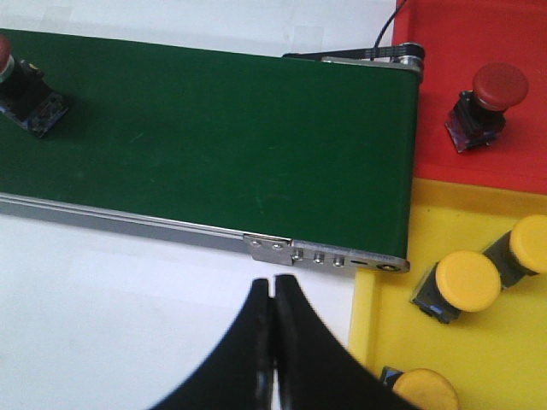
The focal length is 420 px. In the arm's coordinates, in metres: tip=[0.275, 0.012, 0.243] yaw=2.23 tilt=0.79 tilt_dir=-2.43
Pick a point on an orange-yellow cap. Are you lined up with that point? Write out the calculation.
Orange-yellow cap: pixel (420, 386)
Going straight down, the gripper lands at: (297, 362)
Error right in the picture: about 0.071 m
Error up in the picture: about -0.017 m
Picture right, in the arm's axes = (cos(yaw), sin(yaw)) = (cos(2.23), sin(2.23)) = (-0.612, 0.790)
Picture up, in the arm's axes = (-sin(yaw), cos(yaw)) = (-0.790, -0.612)
Move = error right * picture right + error up * picture up = 0.071 * (-0.612, 0.790) + (-0.017) * (-0.790, -0.612) = (-0.030, 0.066) m
Target = tip + move = (0.275, 0.012) + (-0.030, 0.066) = (0.245, 0.078) m
Distance to move = sqrt((-0.030)^2 + 0.066^2) = 0.072 m
Lined up (within 0.02 m)? 0.072 >= 0.02, so no
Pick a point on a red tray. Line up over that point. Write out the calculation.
Red tray: pixel (464, 34)
Going straight down, the gripper lands at: (297, 362)
Error right in the picture: about 0.175 m
Error up in the picture: about 0.297 m
Picture right, in the arm's axes = (cos(yaw), sin(yaw)) = (cos(2.23), sin(2.23)) = (-0.612, 0.790)
Picture up, in the arm's axes = (-sin(yaw), cos(yaw)) = (-0.790, -0.612)
Move = error right * picture right + error up * picture up = 0.175 * (-0.612, 0.790) + 0.297 * (-0.790, -0.612) = (-0.342, -0.044) m
Target = tip + move = (0.275, 0.012) + (-0.342, -0.044) = (-0.067, -0.032) m
Distance to move = sqrt((-0.342)^2 + (-0.044)^2) = 0.345 m
Lined up to begin with (within 0.02 m)? 0.345 >= 0.02, so no
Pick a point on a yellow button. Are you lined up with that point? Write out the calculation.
Yellow button: pixel (467, 279)
Going straight down, the gripper lands at: (297, 362)
Error right in the picture: about 0.109 m
Error up in the picture: about 0.042 m
Picture right, in the arm's axes = (cos(yaw), sin(yaw)) = (cos(2.23), sin(2.23)) = (-0.612, 0.790)
Picture up, in the arm's axes = (-sin(yaw), cos(yaw)) = (-0.790, -0.612)
Move = error right * picture right + error up * picture up = 0.109 * (-0.612, 0.790) + 0.042 * (-0.790, -0.612) = (-0.100, 0.060) m
Target = tip + move = (0.275, 0.012) + (-0.100, 0.060) = (0.175, 0.072) m
Distance to move = sqrt((-0.100)^2 + 0.060^2) = 0.117 m
Lined up (within 0.02 m)? 0.117 >= 0.02, so no
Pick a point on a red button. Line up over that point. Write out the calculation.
Red button: pixel (500, 84)
Going straight down, the gripper lands at: (297, 362)
Error right in the picture: about 0.156 m
Error up in the picture: about 0.182 m
Picture right, in the arm's axes = (cos(yaw), sin(yaw)) = (cos(2.23), sin(2.23)) = (-0.612, 0.790)
Picture up, in the arm's axes = (-sin(yaw), cos(yaw)) = (-0.790, -0.612)
Move = error right * picture right + error up * picture up = 0.156 * (-0.612, 0.790) + 0.182 * (-0.790, -0.612) = (-0.239, 0.012) m
Target = tip + move = (0.275, 0.012) + (-0.239, 0.012) = (0.036, 0.024) m
Distance to move = sqrt((-0.239)^2 + 0.012^2) = 0.239 m
Lined up to begin with (within 0.02 m)? 0.239 >= 0.02, so no
